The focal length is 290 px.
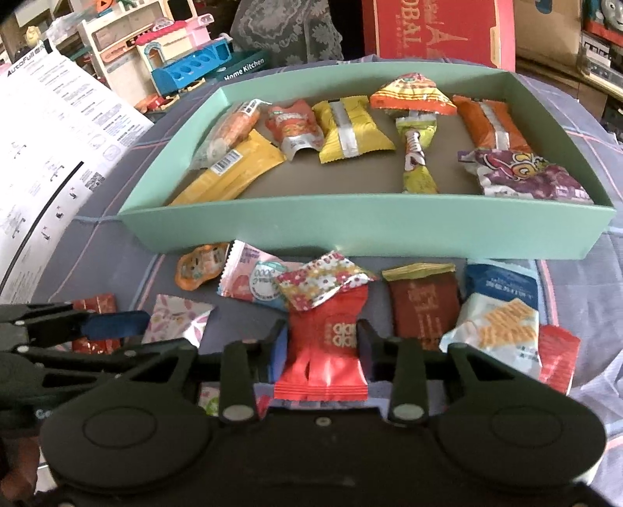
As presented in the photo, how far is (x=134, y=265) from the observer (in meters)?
0.236

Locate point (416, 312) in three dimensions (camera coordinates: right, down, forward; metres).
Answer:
(0.054, 0.032, 0.158)

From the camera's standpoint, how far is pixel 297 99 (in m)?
0.327

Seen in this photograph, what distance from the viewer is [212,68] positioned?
74.5cm

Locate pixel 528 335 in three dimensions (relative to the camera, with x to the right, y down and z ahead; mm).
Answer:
(96, 36, 107)

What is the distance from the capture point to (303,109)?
0.315 m

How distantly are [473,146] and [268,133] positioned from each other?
225 millimetres

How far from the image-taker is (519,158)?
17.2cm

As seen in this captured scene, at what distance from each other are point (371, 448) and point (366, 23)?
2.351ft

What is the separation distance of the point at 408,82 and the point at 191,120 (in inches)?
9.32

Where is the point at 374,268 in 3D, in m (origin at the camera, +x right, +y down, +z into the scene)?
(0.034, 0.007, 0.189)

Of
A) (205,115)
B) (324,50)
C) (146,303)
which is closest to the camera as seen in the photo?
(146,303)

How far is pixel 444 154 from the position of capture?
237 millimetres

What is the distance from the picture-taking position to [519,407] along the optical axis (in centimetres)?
4.8

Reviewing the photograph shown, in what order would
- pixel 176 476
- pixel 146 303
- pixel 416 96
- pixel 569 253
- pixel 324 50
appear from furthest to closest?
1. pixel 324 50
2. pixel 416 96
3. pixel 146 303
4. pixel 569 253
5. pixel 176 476

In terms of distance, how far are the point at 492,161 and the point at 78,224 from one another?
49.7cm

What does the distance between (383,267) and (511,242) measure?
8.8 cm

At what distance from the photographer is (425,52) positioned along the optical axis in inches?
18.37

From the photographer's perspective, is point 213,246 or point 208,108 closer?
point 213,246

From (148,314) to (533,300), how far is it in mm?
267

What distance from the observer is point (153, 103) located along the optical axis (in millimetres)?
648

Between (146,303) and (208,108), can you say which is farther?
(208,108)

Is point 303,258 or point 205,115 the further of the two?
point 205,115
